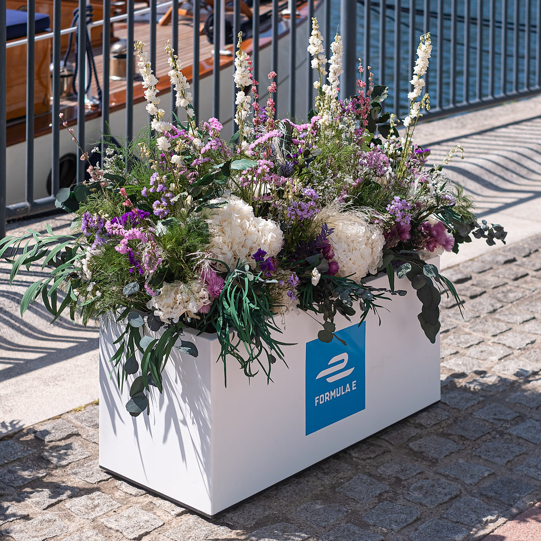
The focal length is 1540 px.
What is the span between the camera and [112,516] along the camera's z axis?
5027 millimetres

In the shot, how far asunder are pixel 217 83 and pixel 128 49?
907mm

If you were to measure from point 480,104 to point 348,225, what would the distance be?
8901 millimetres

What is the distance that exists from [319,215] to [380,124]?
145 cm

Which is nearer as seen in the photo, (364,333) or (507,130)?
(364,333)

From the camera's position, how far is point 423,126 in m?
14.3

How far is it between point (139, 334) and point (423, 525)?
1.11 metres

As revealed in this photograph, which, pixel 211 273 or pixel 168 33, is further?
pixel 168 33

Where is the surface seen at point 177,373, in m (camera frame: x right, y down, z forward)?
(-0.30, 0.33, 4.95)

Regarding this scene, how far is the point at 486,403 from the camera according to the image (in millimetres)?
6520

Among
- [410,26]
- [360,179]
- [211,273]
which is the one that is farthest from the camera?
[410,26]

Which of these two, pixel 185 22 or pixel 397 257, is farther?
pixel 185 22

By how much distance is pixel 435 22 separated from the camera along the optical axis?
92.6ft

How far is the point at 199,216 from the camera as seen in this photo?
4.80 m

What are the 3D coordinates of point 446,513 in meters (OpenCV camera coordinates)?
(0.59, 0.81, 5.11)

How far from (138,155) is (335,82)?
80cm

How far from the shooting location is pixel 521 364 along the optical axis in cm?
717

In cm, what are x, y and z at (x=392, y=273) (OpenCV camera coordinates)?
(45, 1, 559)

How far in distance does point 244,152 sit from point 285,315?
0.61 m

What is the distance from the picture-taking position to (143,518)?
501 centimetres

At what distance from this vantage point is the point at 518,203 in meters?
11.6

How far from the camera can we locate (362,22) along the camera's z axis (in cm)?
2895

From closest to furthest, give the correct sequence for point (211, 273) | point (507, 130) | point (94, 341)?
point (211, 273)
point (94, 341)
point (507, 130)
